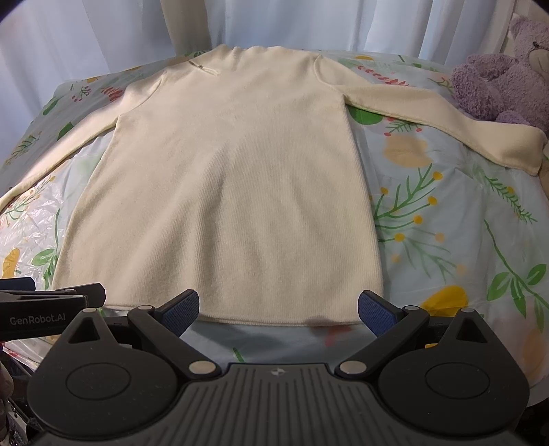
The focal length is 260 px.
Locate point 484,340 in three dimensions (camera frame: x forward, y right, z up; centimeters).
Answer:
(5.9, 6.7, -3.5)

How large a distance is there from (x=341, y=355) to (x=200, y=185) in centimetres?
22.8

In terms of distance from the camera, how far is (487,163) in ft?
0.969

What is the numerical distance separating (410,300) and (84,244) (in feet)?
1.228

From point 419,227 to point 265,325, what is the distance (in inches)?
7.29

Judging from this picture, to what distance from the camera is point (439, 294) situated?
20.6cm

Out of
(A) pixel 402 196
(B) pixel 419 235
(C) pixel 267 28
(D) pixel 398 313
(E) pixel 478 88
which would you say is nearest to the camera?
(D) pixel 398 313

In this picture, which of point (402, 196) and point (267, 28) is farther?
point (267, 28)

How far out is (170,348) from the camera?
0.064m

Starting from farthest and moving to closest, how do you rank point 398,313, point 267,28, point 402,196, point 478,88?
point 267,28
point 478,88
point 402,196
point 398,313

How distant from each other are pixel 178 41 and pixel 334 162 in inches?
21.47

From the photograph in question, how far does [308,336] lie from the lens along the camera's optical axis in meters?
0.208

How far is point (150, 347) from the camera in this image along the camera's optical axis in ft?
0.219

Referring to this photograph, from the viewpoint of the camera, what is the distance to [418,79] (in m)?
0.379

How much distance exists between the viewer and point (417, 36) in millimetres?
424

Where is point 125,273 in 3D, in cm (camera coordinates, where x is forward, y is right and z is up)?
(23.6, -16.4, -4.2)

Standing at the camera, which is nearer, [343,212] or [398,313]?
[398,313]

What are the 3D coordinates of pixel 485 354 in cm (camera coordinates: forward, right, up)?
(5.0, 5.9, -3.5)

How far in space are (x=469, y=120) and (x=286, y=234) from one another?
39.4cm

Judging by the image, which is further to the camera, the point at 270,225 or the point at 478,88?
the point at 478,88

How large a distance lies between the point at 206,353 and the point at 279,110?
1.069ft

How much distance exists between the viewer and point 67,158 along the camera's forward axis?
346 millimetres

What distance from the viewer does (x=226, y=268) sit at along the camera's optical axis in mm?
238
